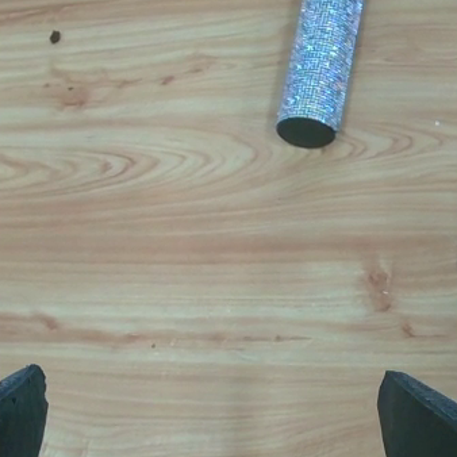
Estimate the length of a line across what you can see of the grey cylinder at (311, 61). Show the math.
Actual span ≈ 3.8 cm
Edge pixels: (290, 57), (350, 69)
Span in pixels = √((350 - 290)² + (69 - 57)²) = 61 px
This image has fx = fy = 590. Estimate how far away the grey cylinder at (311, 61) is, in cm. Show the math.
Depth = focal length · actual span / span in pixels = 590 · 3.8 / 61 = 36.8 cm
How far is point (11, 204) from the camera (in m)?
0.409
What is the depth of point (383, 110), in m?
0.384
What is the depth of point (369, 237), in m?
0.363
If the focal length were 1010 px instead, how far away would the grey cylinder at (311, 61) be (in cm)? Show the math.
Depth = focal length · actual span / span in pixels = 1010 · 3.8 / 61 = 62.9 cm
